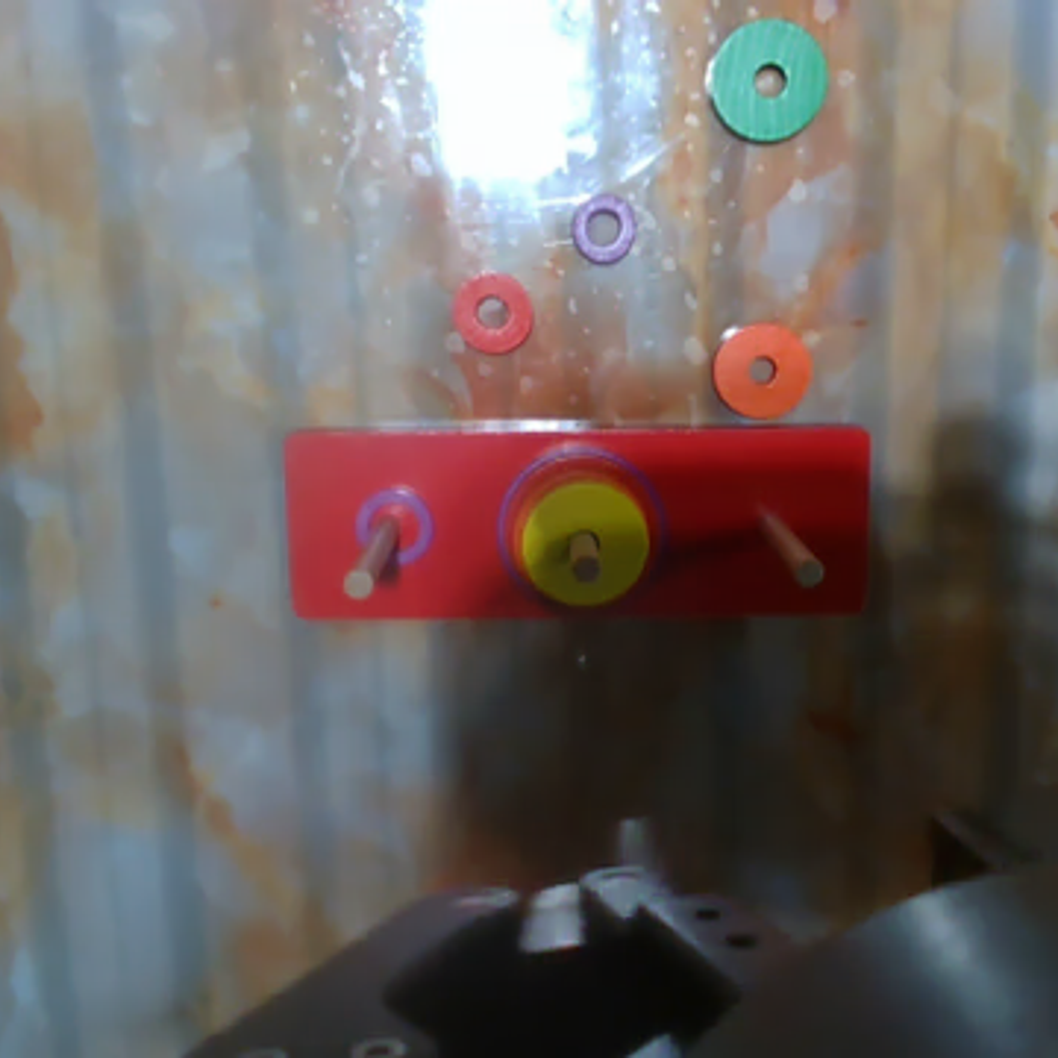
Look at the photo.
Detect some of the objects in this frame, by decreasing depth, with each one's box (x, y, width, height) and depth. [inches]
1. red peg board: [285, 426, 585, 194], 16.1 in
2. orange ring: [714, 323, 100, 97], 15.9 in
3. red ring: [453, 273, 82, 83], 15.8 in
4. green ring: [708, 21, 121, 123], 15.4 in
5. yellow ring: [517, 482, 135, 123], 15.0 in

